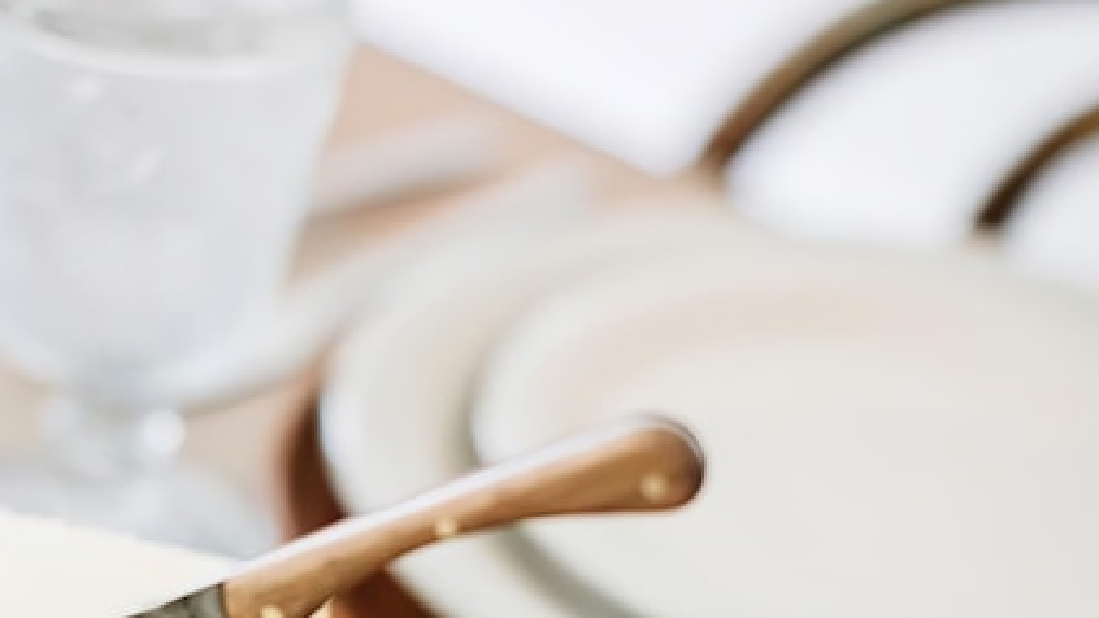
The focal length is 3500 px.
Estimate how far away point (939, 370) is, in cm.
85.6
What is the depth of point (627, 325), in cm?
83.8
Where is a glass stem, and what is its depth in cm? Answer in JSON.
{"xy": [107, 437], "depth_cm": 83.8}
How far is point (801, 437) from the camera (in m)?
0.810
